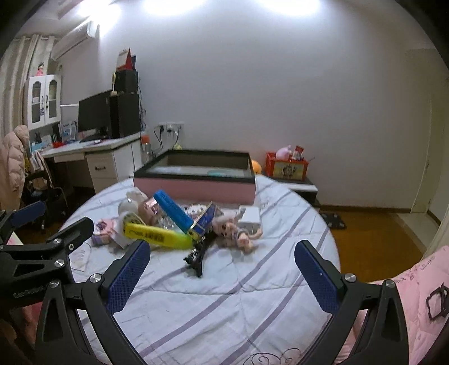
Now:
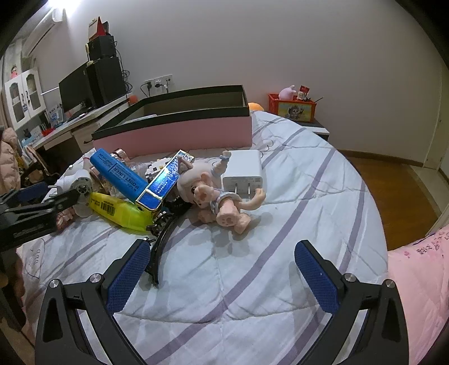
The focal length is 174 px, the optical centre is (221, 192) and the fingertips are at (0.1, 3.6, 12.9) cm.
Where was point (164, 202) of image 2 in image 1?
[204, 232]
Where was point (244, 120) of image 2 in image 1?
[251, 186]
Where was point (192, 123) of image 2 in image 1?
[216, 184]
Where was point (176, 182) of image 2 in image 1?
[211, 221]
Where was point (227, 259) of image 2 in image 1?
[241, 264]
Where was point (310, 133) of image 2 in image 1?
[295, 195]
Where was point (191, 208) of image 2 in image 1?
[217, 237]
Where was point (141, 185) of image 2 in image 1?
[188, 219]
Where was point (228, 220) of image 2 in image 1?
[243, 242]
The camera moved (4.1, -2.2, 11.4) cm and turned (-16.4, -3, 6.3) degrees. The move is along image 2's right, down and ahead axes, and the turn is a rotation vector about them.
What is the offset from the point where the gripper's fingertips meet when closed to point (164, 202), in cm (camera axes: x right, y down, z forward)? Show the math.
Same point in image 1: (204, 232)
Lens distortion: small
Corrected for the turn = (204, 232) rotated by (16.4, 3, -6.3) degrees = (215, 183)
Shift in x = 215 − 164 = 51 px
Pixels from centre = 215 − 221 = -6 px
Depth = (focal length × move right − pixels from centre × move ahead) / shift = (174 × 4.1 − (-6) × 11.4) / 51 = (713.4 − (-68.4)) / 51 = 781.8 / 51 = 15.3 cm
Right of the camera = (x − centre x) × depth / focal length = (164 − 221) × 15.3 / 174 = -5.0 cm
Down from the camera = (y − centre y) × depth / focal length = (202 − 192) × 15.3 / 174 = 0.9 cm
Offset = (right, down, depth) − fingertips = (-5.0, 0.9, 15.3) − (0.1, 3.6, 12.9) = (-5.1, -2.7, 2.4) cm
Would closing now pinch that exact spot? no
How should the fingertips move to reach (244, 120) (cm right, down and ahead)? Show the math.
Same point in image 1: (251, 186)
Lens distortion: too large to triangulate
Depth ≈ 21.3 cm
Right of the camera ≈ 3.1 cm
Down from the camera ≈ -9.4 cm
Offset = (right, down, depth) − fingertips = (3.1, -9.4, 21.3) − (0.1, 3.6, 12.9) = (3.0, -13.0, 8.4) cm
Would closing now pinch that exact spot? no
